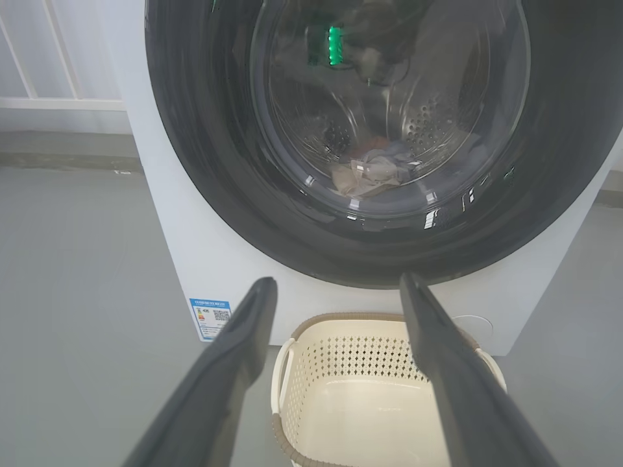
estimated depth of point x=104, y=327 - 68.5 cm
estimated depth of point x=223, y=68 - 35.7 cm
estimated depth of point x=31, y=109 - 135.9 cm
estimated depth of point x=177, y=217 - 47.3 cm
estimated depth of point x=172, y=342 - 64.7 cm
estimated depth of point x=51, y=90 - 125.4 cm
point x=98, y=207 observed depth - 109.4 cm
